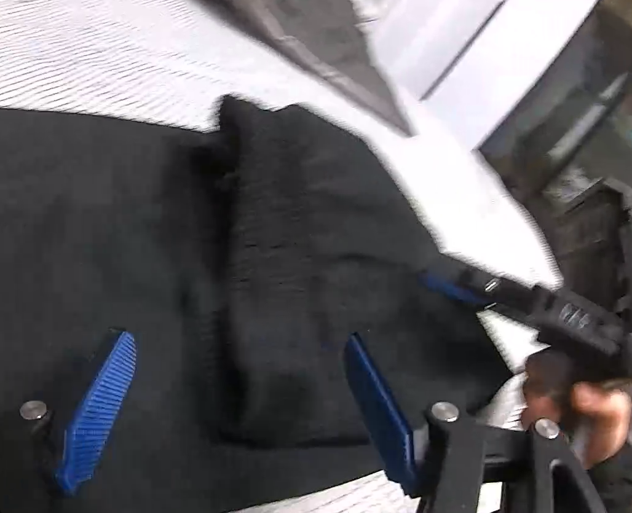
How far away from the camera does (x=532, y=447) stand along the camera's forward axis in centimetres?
7.0

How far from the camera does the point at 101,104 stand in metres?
0.283

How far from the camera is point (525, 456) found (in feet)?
0.225

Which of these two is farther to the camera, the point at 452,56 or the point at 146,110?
the point at 452,56

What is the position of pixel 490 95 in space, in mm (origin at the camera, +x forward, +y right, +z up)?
(2155, 1206, 1024)

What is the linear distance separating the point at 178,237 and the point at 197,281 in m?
0.032

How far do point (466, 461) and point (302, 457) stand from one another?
13.7cm

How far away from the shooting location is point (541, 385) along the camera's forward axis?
0.190 meters

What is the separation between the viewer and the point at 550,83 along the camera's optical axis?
1.895 metres

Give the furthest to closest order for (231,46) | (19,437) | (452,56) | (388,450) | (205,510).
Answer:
(452,56), (231,46), (205,510), (388,450), (19,437)

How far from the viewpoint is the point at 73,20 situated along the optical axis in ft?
1.150

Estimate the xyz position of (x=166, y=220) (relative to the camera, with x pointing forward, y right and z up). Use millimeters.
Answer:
(215, -90, 22)

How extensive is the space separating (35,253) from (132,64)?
316 millimetres

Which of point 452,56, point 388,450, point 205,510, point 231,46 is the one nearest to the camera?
point 388,450

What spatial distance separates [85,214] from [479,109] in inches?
101.79

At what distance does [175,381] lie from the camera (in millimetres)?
166

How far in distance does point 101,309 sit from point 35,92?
22.8 cm

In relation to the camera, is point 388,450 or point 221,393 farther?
point 221,393

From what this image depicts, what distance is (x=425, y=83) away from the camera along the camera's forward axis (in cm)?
230.6

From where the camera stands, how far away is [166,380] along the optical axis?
0.164 m

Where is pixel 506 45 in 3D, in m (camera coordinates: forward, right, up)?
(1.944, 1.311, 1.311)

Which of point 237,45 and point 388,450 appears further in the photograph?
point 237,45

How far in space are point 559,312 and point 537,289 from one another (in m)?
0.022
